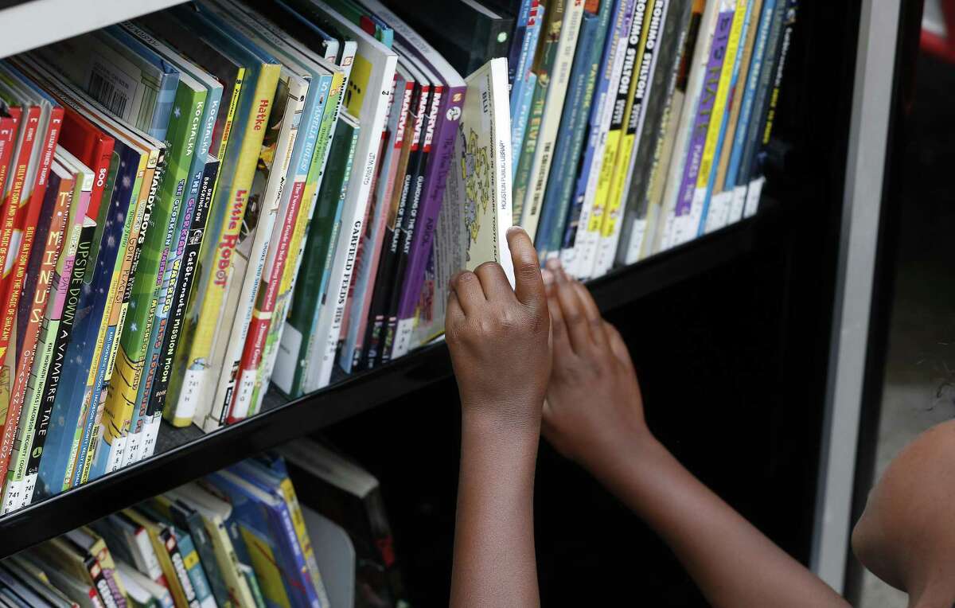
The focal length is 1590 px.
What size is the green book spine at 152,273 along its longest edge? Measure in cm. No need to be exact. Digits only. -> 26
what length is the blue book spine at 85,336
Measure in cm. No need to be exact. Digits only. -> 23
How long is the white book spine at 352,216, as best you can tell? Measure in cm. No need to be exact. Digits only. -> 24
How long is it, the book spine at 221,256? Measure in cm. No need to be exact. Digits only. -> 24
